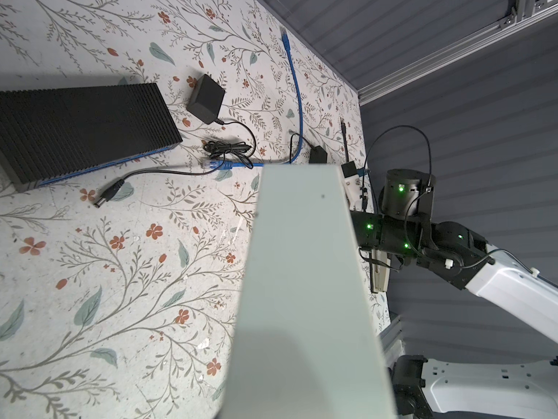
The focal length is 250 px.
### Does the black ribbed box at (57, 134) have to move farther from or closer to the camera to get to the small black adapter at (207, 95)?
farther

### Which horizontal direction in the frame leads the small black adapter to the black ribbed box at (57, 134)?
left

